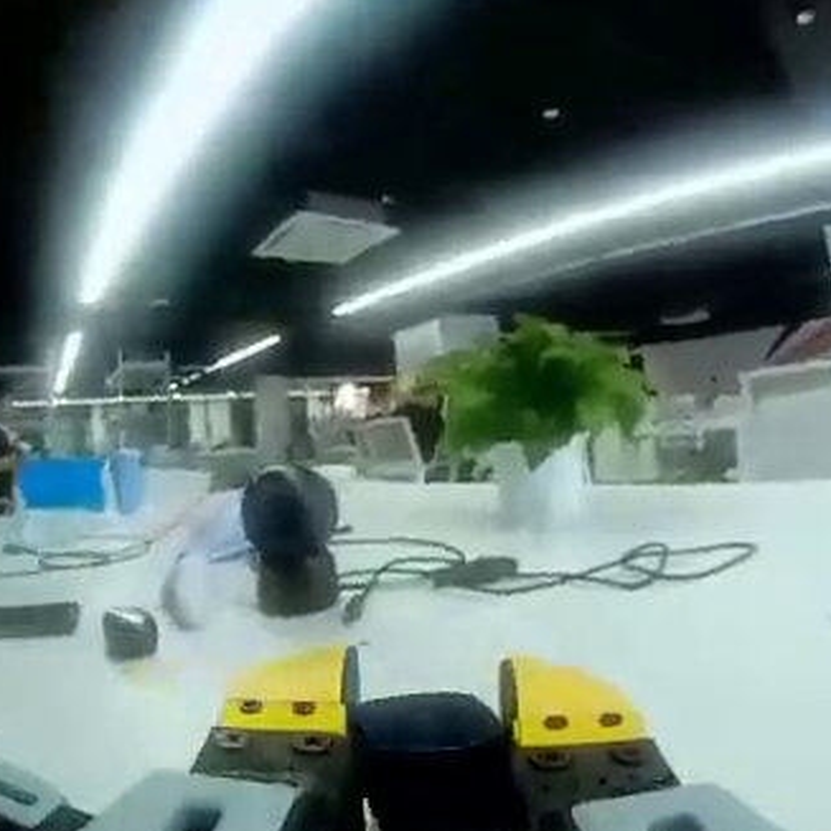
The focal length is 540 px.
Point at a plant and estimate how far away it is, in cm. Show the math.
Pixel: (540, 387)
Endpoints: (446, 441), (625, 351)
Size in the image = sqrt((625 - 446)^2 + (441 - 351)^2) = 200 px
Actual size: about 30.0 cm
Depth = focal length * actual size / size in the image = 540 * 30.0 / 200 = 81.0 cm
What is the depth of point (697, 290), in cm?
491.4
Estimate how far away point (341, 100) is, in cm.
257.8
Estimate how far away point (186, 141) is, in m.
2.570
